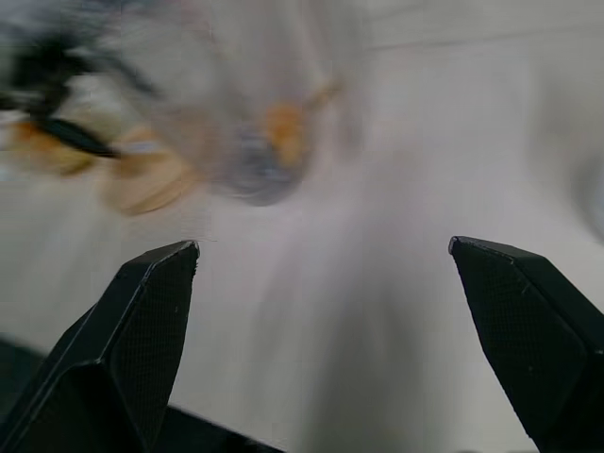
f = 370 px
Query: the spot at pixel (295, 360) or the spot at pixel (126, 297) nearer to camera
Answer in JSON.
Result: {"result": "spot at pixel (126, 297)"}
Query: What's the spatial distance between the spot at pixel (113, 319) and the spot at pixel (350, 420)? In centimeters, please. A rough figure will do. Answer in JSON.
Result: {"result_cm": 17}
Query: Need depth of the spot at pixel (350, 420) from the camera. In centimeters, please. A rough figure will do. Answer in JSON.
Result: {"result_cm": 20}
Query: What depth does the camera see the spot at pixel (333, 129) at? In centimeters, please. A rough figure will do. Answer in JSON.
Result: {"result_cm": 32}
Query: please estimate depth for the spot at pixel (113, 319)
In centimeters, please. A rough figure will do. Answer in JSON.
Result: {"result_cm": 6}
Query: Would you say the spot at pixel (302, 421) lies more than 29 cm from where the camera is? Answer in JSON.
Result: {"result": false}
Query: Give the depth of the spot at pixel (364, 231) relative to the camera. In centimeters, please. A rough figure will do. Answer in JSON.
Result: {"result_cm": 26}
